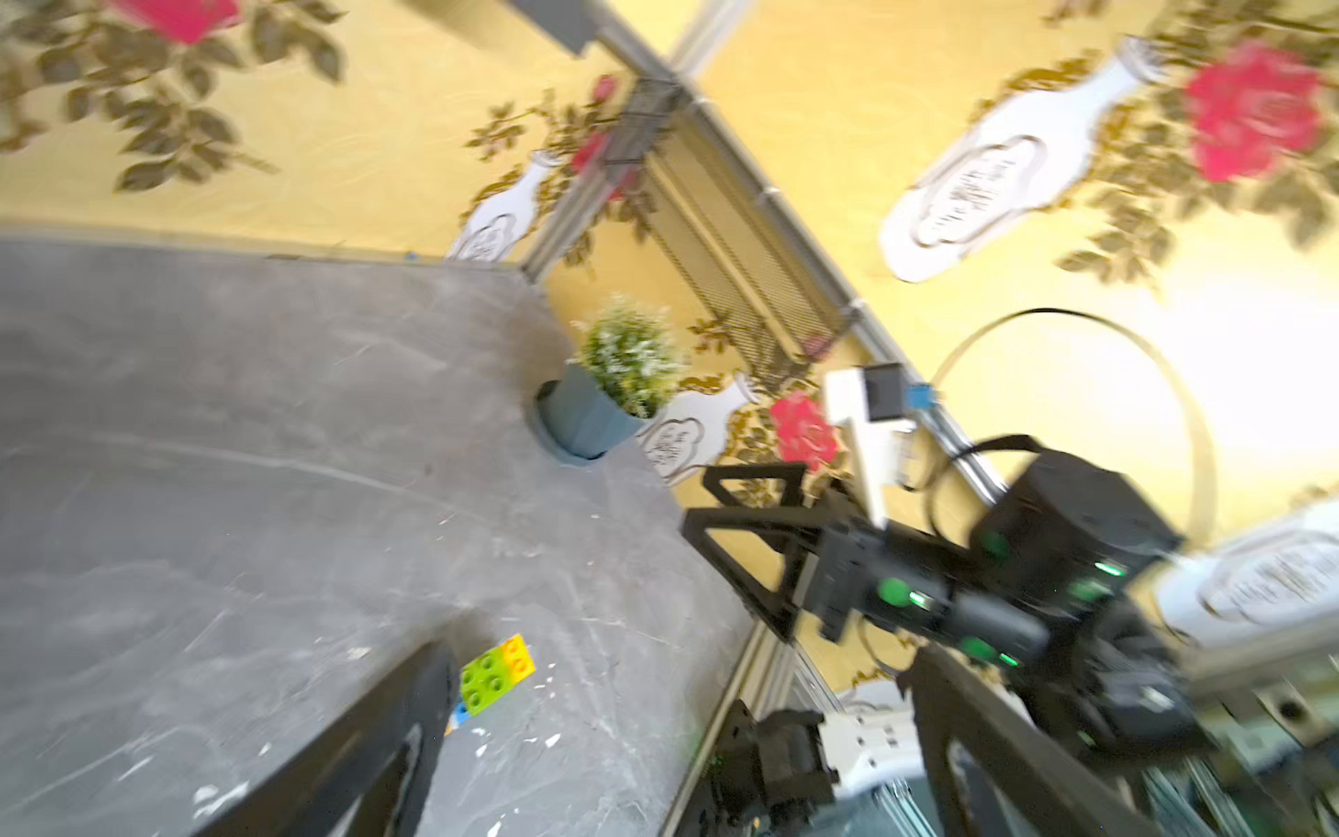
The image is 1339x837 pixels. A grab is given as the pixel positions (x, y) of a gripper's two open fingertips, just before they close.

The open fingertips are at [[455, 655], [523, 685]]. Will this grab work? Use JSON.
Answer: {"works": true}

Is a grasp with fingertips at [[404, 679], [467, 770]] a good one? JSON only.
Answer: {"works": false, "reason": "misses"}

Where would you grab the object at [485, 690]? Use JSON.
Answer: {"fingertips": [[471, 648], [498, 715]]}

